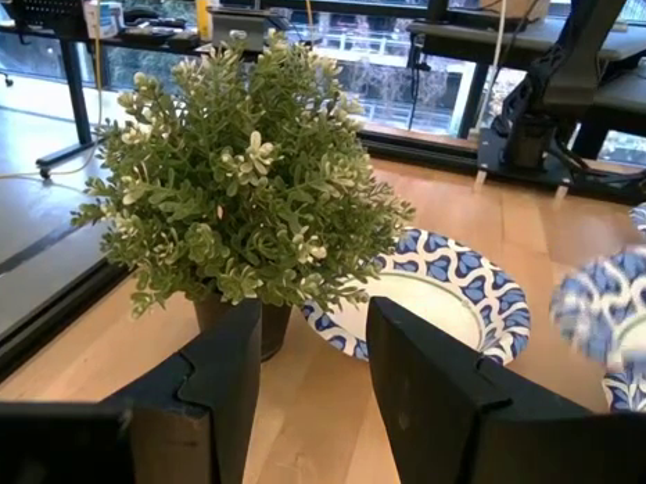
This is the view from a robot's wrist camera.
(1) Does the blue-and-white rimmed bowl located at column 445, row 283 appear on the left or right relative to the tool tip?
Solution: That's right.
(2) What's the along-axis gap between the gripper tips and the blue-and-white rimmed bowl located at column 445, row 283? I need it in mm. A rough figure will do.
Solution: 295 mm or so.
(3) How far in front of the tool tip does the plant located at column 248, row 211 sit along the gripper's axis, ignoring sideways offset? I need it in mm. A rough figure will do.
Solution: I'd say 131 mm.
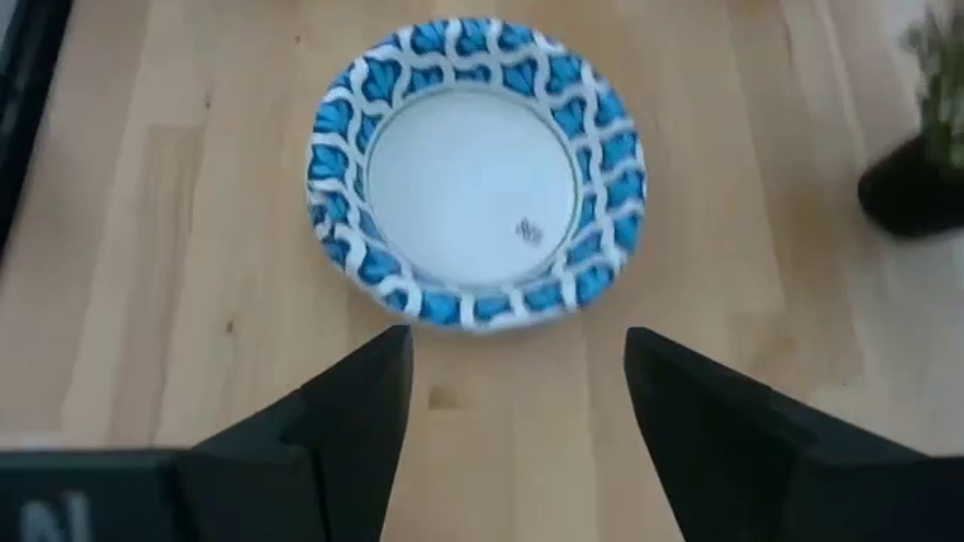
(4) Does the small green potted plant located at column 912, row 187 appear on the left or right relative to the tool tip?
Solution: That's right.
(5) What's the along-axis gap between the gripper tips and the blue-and-white rimmed bowl located at column 476, row 185? I need it in mm. A rough figure will do.
Solution: 205 mm or so.
(6) How far in front of the tool tip does the small green potted plant located at column 912, row 187 sit along the gripper's axis, ignoring sideways offset? I need it in mm. A rough figure will do.
Solution: I'd say 221 mm.
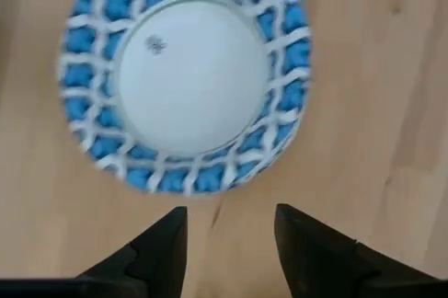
(7) Does the blue-and-white rimmed bowl located at column 184, row 70 appear on the left or right relative to the tool tip?
Solution: That's left.
(8) What's the along-axis gap between the gripper tips and the blue-rimmed bowl located at column 157, row 169? I need it in mm. A rough figure will do.
Solution: 120 mm or so.
(9) How far in front of the tool tip does the blue-and-white rimmed bowl located at column 184, row 70 sit along the gripper's axis, ignoring sideways offset? I need it in mm. A rough figure will do.
Solution: I'd say 182 mm.
